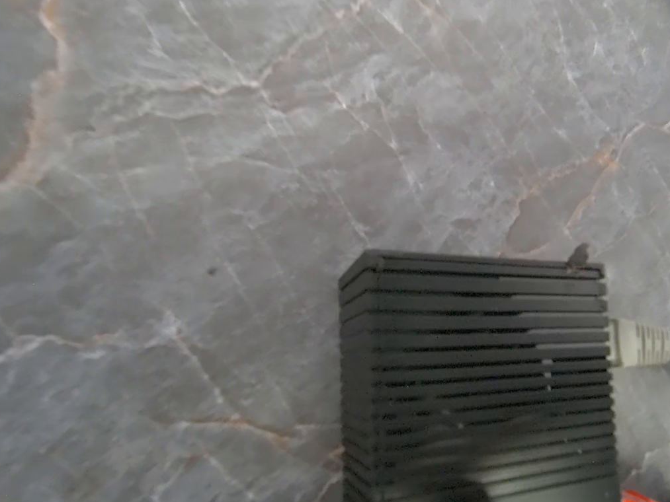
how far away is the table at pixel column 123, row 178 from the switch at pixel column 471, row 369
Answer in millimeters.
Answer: 88 millimeters.
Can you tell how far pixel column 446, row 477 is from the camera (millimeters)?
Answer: 87 millimeters.
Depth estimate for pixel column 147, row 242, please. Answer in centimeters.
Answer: 11.2 centimeters.
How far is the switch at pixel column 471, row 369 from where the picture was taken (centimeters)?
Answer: 9.3 centimeters.
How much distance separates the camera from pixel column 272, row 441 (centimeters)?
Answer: 10.7 centimeters.
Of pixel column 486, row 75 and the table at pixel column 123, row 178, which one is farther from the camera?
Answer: Pixel column 486, row 75.
